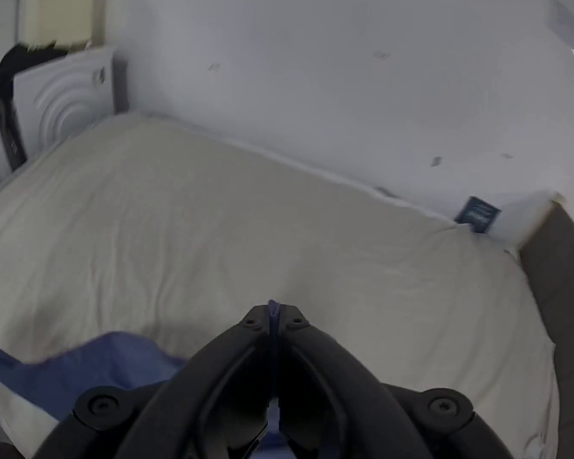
### From where the camera is, is the point at (446, 141) the more distant one compared to the point at (392, 20)? Reply YES or NO.
YES

### Between the point at (258, 100) and the point at (446, 141), what's the distance (cm)? Leave out the unit.
74.5

### How much distance separates the camera from the point at (418, 198) (cm)? Leave out the unit.
89.7

### closer one? the point at (91, 213) / the point at (477, 132)
point at (91, 213)

### For the log: distance between the point at (418, 198) and the point at (477, 132) (cm)? Leave out the unit.
36.2

